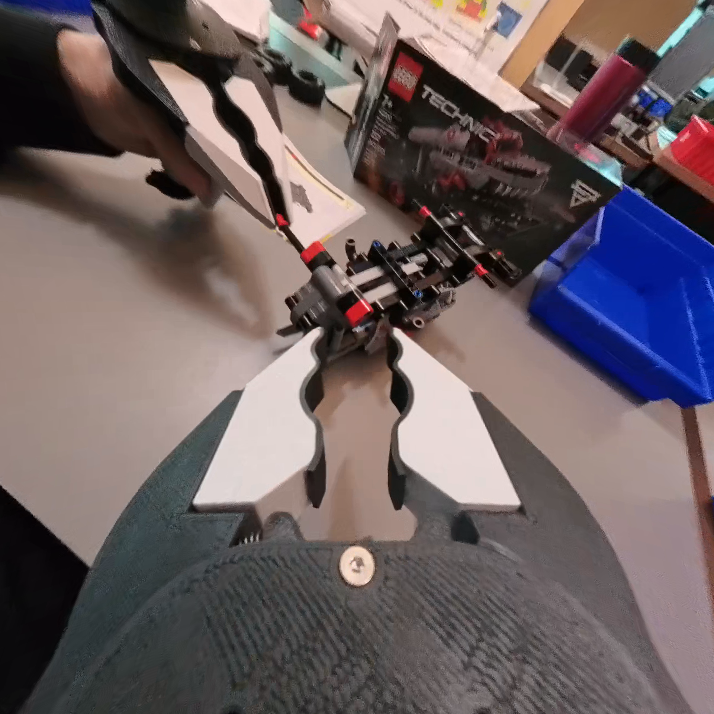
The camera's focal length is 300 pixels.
Let me know the depth of pixel [261, 145]. -> ~18.8 cm.
Could you estimate how far the vehicle at [405, 270] is from the camera? -> ~21.6 cm.
How far is the Lego box at [483, 154] from me, looking through this camera? -> ~31.9 cm.
Estimate depth: the instruction booklet at [320, 200]. -> ~35.4 cm.
Is pixel [613, 274] nearer the camera than pixel [293, 108] is? (yes/no) -> No.
Say the depth of pixel [487, 305]. -> ~36.1 cm.
What's the extra depth of pixel [640, 154] beyond pixel [527, 390]? -> ~89.0 cm.
depth from camera for pixel [179, 91] -> ~16.8 cm.
